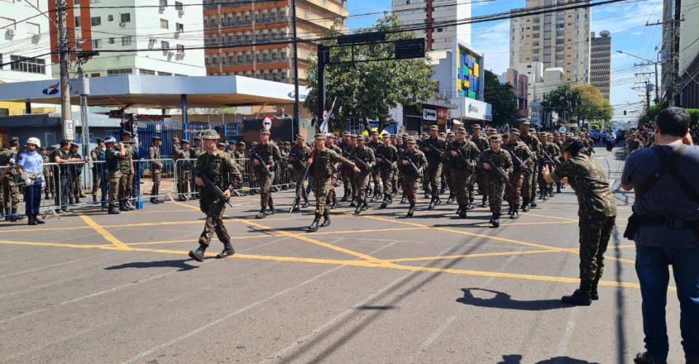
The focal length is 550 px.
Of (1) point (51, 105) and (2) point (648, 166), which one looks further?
(1) point (51, 105)

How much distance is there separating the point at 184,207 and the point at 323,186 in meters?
5.90

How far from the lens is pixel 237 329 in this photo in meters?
5.00

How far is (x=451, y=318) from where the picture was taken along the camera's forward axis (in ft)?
17.1

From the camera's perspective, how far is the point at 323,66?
22.1m

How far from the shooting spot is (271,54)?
258ft

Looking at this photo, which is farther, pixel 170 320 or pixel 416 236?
pixel 416 236

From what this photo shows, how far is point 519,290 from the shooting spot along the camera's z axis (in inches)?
242

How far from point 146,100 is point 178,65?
102 ft

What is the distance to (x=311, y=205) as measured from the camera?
1487 cm

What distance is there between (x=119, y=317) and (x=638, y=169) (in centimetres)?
480

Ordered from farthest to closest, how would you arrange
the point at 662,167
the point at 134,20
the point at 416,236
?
the point at 134,20 → the point at 416,236 → the point at 662,167

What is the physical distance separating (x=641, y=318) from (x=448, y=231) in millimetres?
5159

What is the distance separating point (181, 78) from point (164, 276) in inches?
895

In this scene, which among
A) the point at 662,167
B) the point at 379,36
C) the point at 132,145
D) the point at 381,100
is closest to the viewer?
the point at 662,167

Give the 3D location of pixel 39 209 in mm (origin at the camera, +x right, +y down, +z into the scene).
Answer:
(-7074, 623, 12617)

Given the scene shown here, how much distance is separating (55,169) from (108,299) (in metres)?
8.82

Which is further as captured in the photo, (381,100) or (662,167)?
(381,100)

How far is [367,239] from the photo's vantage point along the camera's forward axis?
9.53 metres

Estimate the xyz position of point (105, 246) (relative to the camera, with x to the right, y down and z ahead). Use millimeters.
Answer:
(-4094, 1083, 9289)

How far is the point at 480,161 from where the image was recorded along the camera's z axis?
1177 centimetres

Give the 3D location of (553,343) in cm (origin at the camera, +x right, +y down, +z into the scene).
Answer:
(169, 134, 459)

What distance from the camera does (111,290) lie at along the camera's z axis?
253 inches
